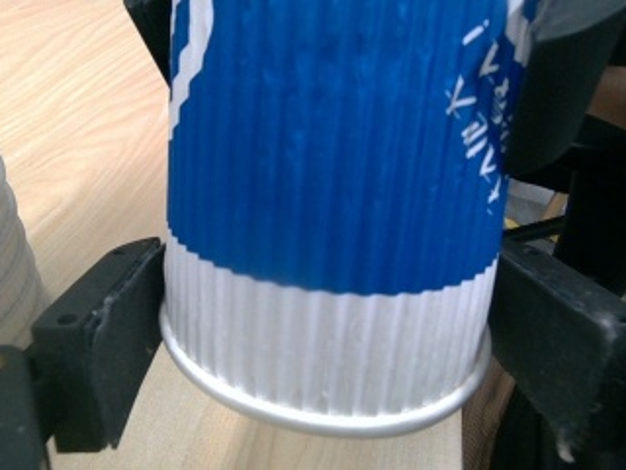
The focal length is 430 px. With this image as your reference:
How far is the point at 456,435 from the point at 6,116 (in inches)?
12.84

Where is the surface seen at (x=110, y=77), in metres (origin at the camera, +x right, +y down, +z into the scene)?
(-0.166, -0.129, 0.335)

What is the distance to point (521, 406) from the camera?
290 millimetres

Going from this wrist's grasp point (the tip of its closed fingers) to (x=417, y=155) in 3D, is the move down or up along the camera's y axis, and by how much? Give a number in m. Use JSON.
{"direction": "up", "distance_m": 0.017}

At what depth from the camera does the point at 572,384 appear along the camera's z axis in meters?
0.064

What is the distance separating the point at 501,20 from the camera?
5.3cm

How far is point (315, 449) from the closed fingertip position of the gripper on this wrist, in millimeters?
97

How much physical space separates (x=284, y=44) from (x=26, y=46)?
40.1 centimetres

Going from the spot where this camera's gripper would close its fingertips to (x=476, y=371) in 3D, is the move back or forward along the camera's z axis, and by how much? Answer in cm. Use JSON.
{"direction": "back", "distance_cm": 4.3}

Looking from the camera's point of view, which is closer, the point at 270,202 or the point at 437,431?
the point at 270,202

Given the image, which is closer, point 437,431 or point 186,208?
point 186,208

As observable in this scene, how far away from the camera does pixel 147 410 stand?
16.4 cm

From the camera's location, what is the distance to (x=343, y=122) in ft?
0.167

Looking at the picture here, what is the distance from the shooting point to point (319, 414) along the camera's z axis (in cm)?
6.3

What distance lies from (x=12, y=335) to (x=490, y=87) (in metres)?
0.171

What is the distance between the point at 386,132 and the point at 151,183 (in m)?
0.234

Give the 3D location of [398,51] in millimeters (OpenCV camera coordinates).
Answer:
(9, -20, 48)

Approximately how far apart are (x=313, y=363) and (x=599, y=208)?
1.347ft

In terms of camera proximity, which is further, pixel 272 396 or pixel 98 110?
pixel 98 110

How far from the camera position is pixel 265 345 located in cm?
6.1

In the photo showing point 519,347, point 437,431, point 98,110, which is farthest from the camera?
point 98,110

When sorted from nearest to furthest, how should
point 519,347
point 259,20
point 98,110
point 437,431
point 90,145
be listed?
1. point 259,20
2. point 519,347
3. point 437,431
4. point 90,145
5. point 98,110

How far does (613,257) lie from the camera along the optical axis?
15.75 inches

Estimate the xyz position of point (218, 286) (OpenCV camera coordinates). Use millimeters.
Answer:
(-14, 8, 61)

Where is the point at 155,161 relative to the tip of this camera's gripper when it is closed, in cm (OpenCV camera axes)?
(-10.5, -5.6, 15.9)

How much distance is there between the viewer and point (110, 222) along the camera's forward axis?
0.743 ft

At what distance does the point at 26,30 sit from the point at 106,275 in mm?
408
